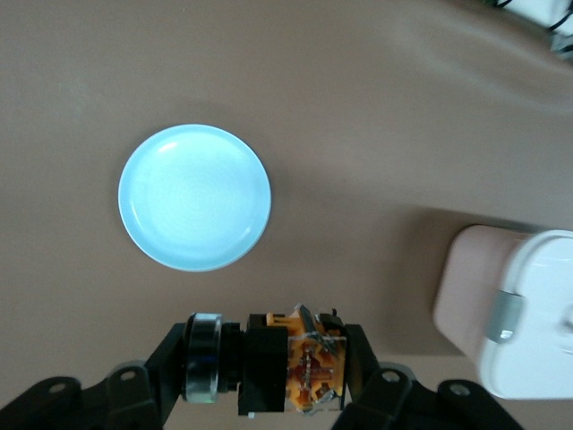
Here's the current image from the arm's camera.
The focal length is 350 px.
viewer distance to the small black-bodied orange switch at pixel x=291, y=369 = 13.8 centimeters
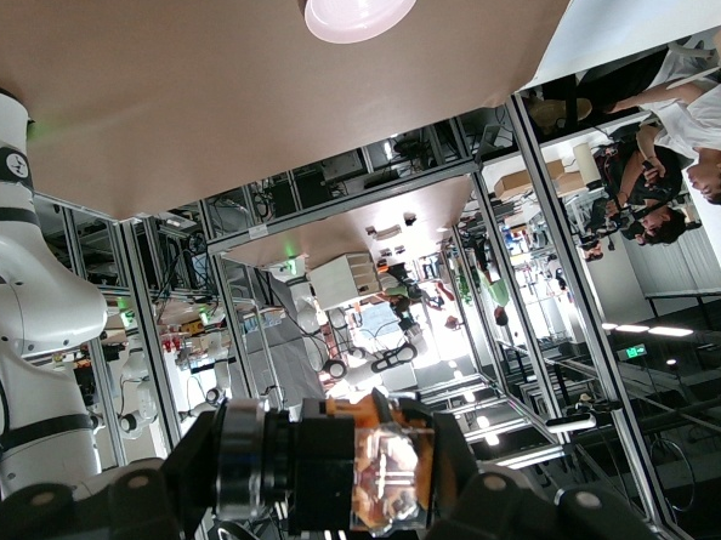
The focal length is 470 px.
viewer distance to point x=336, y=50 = 84.4 centimeters
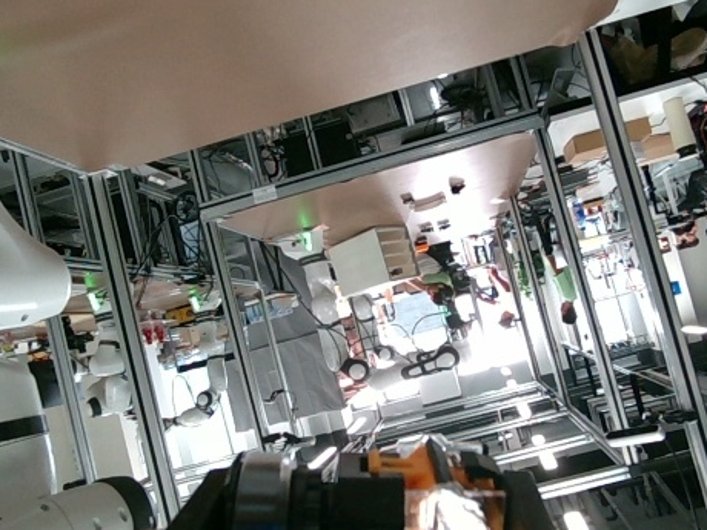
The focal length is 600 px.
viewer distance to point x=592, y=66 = 124.9 centimeters
